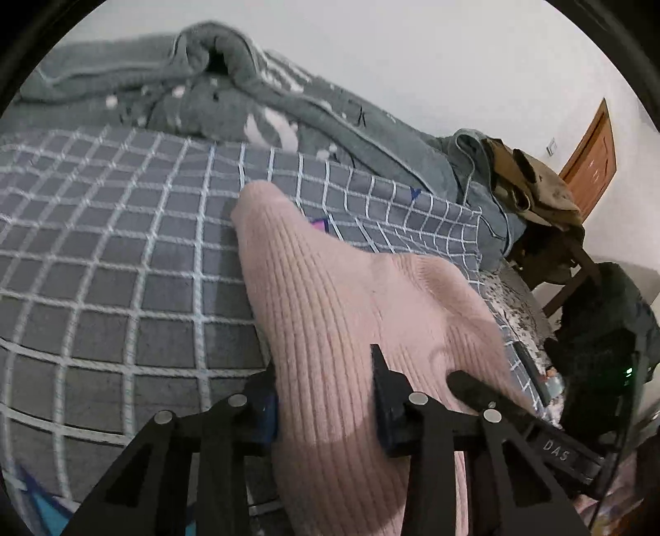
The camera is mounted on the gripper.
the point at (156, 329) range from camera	12.4cm
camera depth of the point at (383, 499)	6.7cm
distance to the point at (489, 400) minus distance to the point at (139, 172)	-7.6cm
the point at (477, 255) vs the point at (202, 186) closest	The point at (202, 186)
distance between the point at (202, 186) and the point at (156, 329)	17.7cm
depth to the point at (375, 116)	45.3cm
